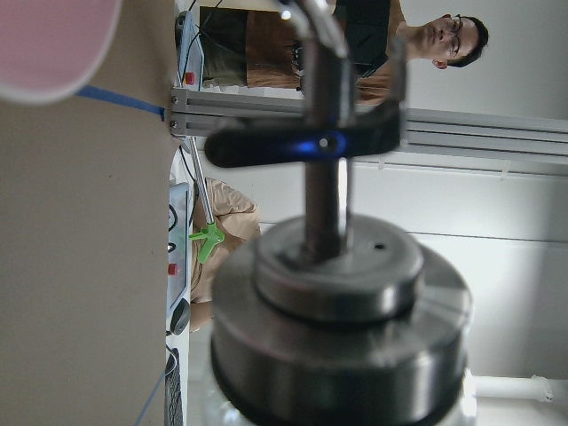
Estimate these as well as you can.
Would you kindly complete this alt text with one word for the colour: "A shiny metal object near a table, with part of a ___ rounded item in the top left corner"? Pink
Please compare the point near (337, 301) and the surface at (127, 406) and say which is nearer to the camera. point near (337, 301)
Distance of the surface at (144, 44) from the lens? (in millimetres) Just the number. 457
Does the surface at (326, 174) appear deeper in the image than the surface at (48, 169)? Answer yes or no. no
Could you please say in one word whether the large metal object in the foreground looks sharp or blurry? Blurry
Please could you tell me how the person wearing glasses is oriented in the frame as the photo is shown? Sideways, head towards the right
